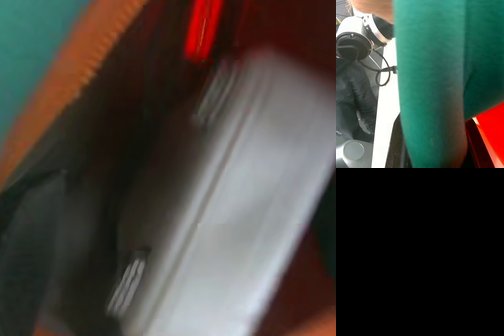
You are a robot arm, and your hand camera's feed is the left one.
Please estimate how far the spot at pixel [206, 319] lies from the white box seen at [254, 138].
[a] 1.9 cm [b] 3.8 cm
b
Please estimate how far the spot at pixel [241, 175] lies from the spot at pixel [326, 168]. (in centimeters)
1.6 cm
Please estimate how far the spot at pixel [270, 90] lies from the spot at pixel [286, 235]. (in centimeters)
2.8 cm
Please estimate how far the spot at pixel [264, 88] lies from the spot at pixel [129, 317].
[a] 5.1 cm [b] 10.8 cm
a
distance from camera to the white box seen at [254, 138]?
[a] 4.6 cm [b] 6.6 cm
b
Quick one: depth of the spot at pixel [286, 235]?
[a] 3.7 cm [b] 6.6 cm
b
